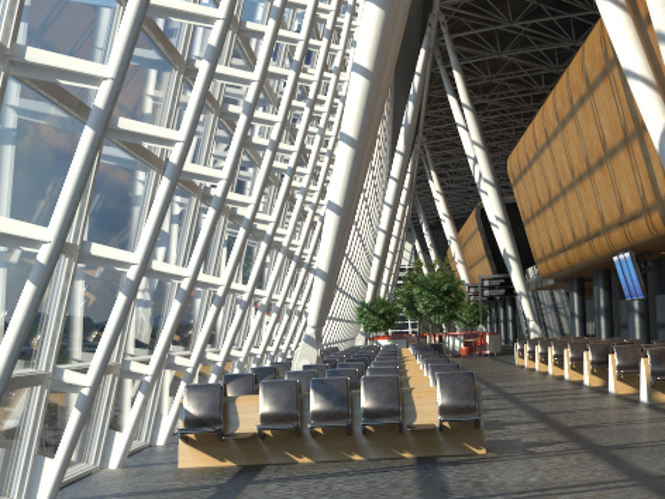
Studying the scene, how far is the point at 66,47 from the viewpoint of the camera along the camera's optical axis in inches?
381

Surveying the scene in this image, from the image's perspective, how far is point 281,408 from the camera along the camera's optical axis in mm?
13179

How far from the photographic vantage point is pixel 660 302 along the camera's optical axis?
116ft

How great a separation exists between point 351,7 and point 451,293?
3231 centimetres

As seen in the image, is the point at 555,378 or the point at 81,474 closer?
the point at 81,474

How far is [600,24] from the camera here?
2713 cm

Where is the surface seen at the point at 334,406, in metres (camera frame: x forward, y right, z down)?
(13.14, 0.03, 1.67)

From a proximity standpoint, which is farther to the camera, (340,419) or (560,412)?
(560,412)

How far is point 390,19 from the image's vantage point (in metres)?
20.1

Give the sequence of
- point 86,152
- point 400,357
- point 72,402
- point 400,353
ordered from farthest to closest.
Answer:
point 400,353 > point 400,357 > point 72,402 > point 86,152

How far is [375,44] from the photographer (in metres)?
20.1

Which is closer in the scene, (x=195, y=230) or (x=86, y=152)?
(x=86, y=152)

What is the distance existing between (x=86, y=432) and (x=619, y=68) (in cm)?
1685

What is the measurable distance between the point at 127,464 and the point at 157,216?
408 cm

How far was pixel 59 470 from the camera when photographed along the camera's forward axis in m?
10.7

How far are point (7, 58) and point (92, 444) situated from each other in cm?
605

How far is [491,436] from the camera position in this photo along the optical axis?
14979 mm

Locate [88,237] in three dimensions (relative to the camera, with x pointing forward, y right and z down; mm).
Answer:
(11421, -2208, -103)

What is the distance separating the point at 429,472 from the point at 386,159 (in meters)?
45.8

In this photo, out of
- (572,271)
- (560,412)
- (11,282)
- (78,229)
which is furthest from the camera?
(572,271)

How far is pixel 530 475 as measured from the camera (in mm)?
10904

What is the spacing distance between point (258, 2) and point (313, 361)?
6242 millimetres

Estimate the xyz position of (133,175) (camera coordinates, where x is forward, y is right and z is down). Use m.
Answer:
(12.67, -2.00, -0.74)
